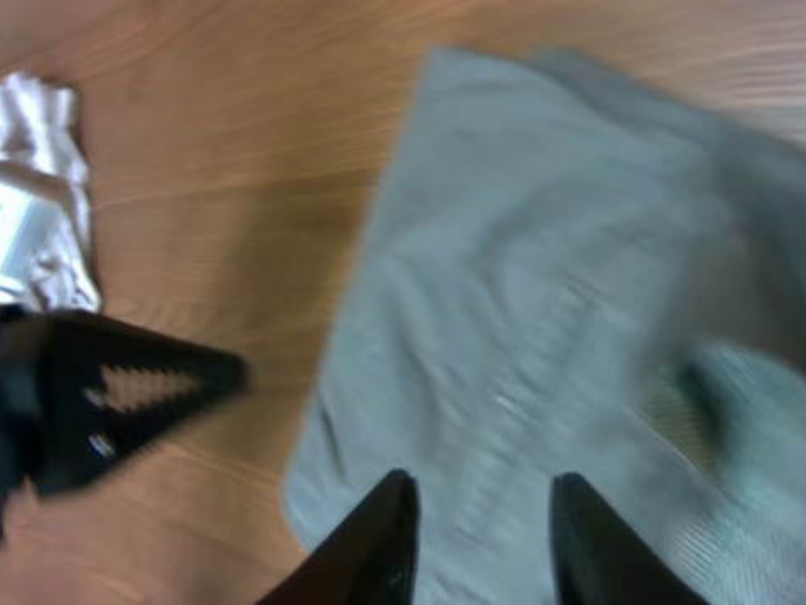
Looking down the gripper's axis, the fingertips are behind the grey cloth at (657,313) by 15.0cm.
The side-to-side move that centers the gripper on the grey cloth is 7.8cm to the right.
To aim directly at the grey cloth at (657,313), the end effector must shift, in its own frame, down.
